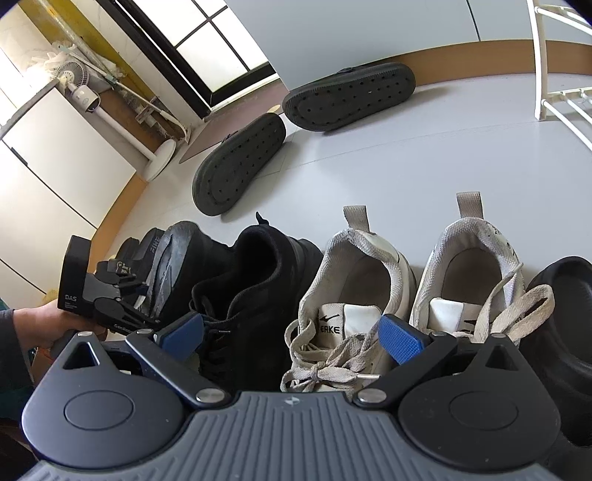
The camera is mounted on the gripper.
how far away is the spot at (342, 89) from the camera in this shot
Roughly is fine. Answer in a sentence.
The spot at (342, 89) lies at roughly 49 centimetres from the camera.
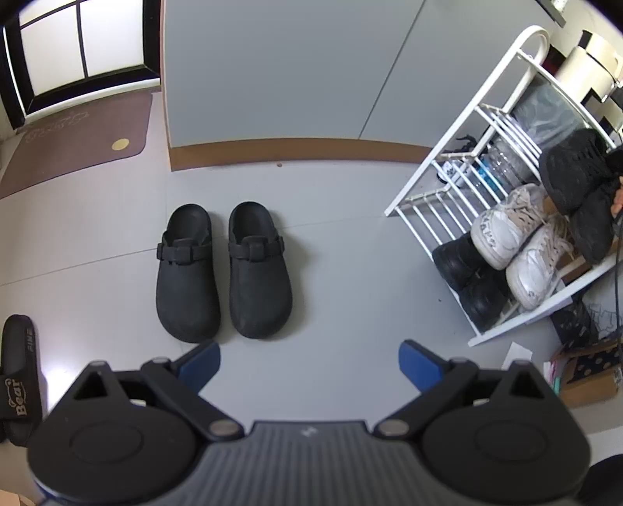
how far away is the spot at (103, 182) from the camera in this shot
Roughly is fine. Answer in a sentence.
The spot at (103, 182) lies at roughly 58 centimetres from the camera.
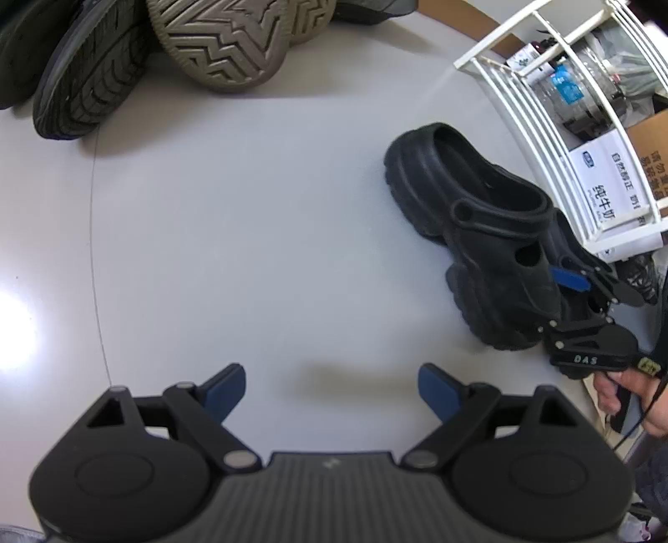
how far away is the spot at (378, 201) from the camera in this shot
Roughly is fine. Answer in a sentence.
The spot at (378, 201) lies at roughly 31 centimetres from the camera.
